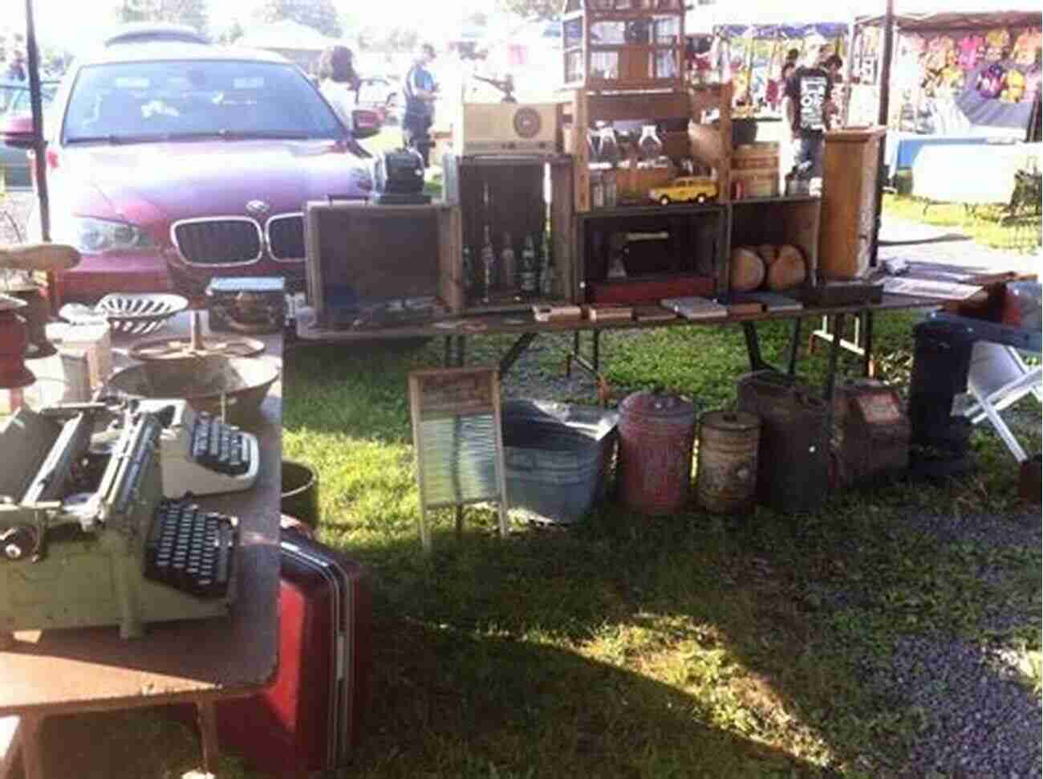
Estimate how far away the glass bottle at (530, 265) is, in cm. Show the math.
Edges: (531, 234), (530, 295)
True size ~ 23.6 cm
Size in pixels = sqrt((531 - 530)**2 + (295 - 234)**2) = 61 px
Focal length ~ 1090 px
Distance = focal length * true size / size in pixels = 1090 * 23.6 / 61 = 421.7 cm
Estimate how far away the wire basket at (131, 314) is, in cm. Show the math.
Edges: (59, 311), (185, 311)
True size ~ 38.6 cm
Size in pixels = 185 - 59 = 126 px
Distance = focal length * true size / size in pixels = 1090 * 38.6 / 126 = 333.9 cm
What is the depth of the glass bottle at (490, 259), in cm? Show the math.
Edges: (487, 225), (487, 301)
True size ~ 29.3 cm
Size in pixels = 301 - 225 = 76 px
Distance = focal length * true size / size in pixels = 1090 * 29.3 / 76 = 420.2 cm
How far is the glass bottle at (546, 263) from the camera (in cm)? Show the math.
Edges: (548, 229), (544, 296)
True size ~ 26.5 cm
Size in pixels = sqrt((548 - 544)**2 + (296 - 229)**2) = 67 px
Distance = focal length * true size / size in pixels = 1090 * 26.5 / 67 = 431.1 cm
